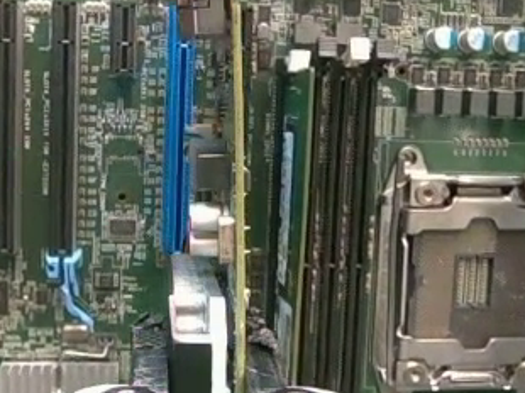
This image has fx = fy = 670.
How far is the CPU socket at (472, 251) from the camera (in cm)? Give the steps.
True span ≈ 8.3 cm
Endpoints: (467, 388), (475, 174)
Apparent span = √((475 - 467)² + (388 - 174)²) = 214 px
Depth = focal length × true span / apparent span = 670 × 8.3 / 214 = 26.0 cm
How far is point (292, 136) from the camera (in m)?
0.228
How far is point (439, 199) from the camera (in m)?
0.250
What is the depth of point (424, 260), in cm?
25.2
